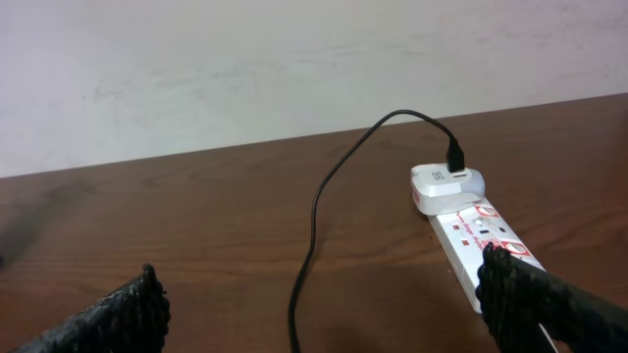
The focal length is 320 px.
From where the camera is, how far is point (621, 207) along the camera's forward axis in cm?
33.7

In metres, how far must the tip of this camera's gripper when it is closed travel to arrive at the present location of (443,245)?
0.265

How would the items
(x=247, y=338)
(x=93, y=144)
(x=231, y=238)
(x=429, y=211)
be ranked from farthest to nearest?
(x=93, y=144)
(x=231, y=238)
(x=429, y=211)
(x=247, y=338)

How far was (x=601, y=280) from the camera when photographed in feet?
0.880

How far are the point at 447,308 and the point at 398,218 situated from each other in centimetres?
12.7

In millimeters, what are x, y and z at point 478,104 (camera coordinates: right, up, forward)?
(308, 130, 584)

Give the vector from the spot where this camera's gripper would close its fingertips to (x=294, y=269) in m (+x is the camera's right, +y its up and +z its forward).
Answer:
(-0.017, -0.064, 0.240)

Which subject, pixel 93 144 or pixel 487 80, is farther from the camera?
pixel 93 144

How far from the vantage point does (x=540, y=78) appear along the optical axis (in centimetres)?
55.6

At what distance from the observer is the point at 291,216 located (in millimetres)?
414

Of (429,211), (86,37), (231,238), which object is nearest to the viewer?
(429,211)

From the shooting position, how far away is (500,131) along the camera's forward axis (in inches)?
20.58

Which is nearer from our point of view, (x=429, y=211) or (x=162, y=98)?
(x=429, y=211)

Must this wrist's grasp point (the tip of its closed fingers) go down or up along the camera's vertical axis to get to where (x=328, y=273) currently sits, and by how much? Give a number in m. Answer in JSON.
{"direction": "down", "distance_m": 0.065}

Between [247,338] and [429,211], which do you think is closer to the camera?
[247,338]

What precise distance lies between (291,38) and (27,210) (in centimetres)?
54.1

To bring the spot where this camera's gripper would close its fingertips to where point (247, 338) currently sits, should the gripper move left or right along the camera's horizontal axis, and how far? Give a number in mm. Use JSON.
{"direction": "left", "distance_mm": 55}

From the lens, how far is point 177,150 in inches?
25.59

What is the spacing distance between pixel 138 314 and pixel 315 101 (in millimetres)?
537

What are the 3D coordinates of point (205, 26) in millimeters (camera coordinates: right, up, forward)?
(-176, 248, 529)

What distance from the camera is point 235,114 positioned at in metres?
0.606

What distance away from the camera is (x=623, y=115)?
0.504m

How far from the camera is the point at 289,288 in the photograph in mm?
313

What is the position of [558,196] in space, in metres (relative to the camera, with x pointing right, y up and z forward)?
(0.287, -0.025, 0.365)

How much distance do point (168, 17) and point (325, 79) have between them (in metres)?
0.281

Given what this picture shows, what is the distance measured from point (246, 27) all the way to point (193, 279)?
15.91 inches

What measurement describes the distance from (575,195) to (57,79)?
0.827 metres
